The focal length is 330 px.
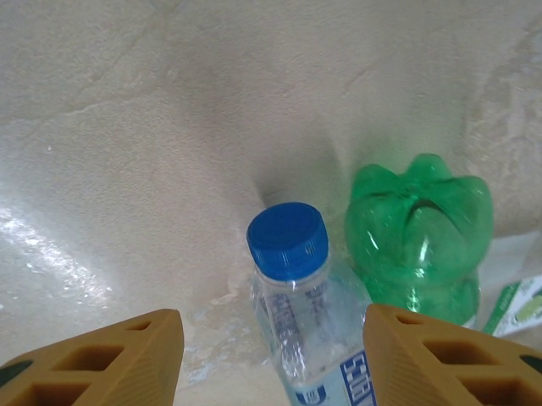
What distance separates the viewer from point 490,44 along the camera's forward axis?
0.518 feet

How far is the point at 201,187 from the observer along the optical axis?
0.144m

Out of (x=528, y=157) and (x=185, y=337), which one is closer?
(x=185, y=337)

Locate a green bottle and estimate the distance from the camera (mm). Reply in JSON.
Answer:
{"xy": [418, 227], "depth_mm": 129}

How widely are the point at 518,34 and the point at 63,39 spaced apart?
19.9 centimetres

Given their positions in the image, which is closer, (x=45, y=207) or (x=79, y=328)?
(x=45, y=207)

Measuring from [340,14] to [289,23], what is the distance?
2.2 centimetres

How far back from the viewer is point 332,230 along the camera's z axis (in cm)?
18.2

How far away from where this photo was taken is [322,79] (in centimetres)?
13.9

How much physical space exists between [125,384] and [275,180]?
0.354 ft

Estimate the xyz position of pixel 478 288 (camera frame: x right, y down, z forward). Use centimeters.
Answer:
(10.0, 4.1, 15.5)

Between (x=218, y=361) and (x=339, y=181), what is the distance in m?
0.133

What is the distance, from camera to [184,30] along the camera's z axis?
114 millimetres

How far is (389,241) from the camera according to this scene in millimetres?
131

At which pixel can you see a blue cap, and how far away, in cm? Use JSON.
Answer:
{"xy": [288, 241], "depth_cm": 12.6}

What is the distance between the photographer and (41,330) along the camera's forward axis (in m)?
0.152

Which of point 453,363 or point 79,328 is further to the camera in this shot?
point 79,328

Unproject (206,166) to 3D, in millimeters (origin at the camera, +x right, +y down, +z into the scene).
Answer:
(-26, -15, 140)

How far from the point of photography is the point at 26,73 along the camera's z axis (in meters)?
0.105
